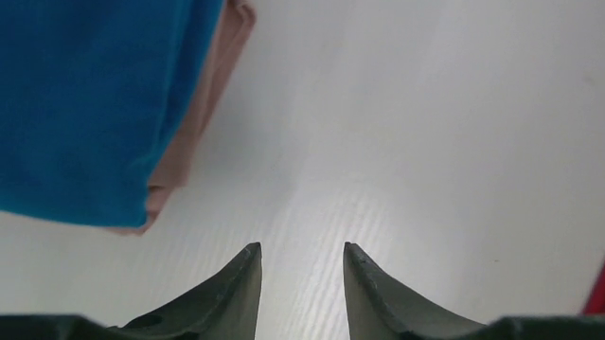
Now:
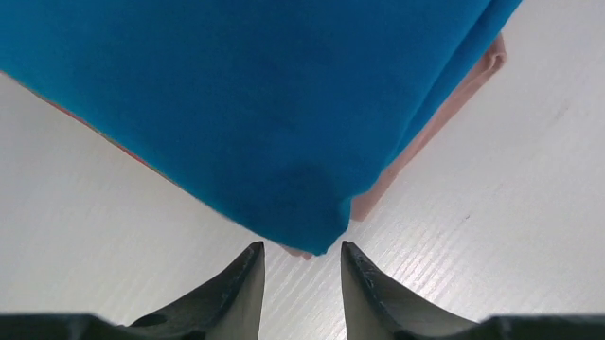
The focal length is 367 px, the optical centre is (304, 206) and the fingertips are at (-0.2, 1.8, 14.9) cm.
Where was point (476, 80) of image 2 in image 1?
[240, 34]
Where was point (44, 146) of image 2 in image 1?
out of view
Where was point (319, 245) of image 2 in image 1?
[128, 216]
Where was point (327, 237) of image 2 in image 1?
[131, 207]
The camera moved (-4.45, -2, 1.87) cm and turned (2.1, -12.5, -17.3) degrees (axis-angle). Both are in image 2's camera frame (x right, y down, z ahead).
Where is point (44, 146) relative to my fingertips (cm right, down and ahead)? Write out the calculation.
In image 1: out of view, so can't triangulate
Depth by eye ≈ 17.4 cm
Right of the camera = (x - centre x) · depth / focal length = (44 - 304) · 17.4 / 367 = -12.3 cm
Down from the camera = (y - centre y) · depth / focal length = (146 - 206) · 17.4 / 367 = -2.8 cm
Offset = (right, down, depth) - fingertips = (-12.3, -2.8, 17.4) - (-0.2, 1.8, 14.9) = (-12.1, -4.6, 2.5) cm
Between the fingers? no
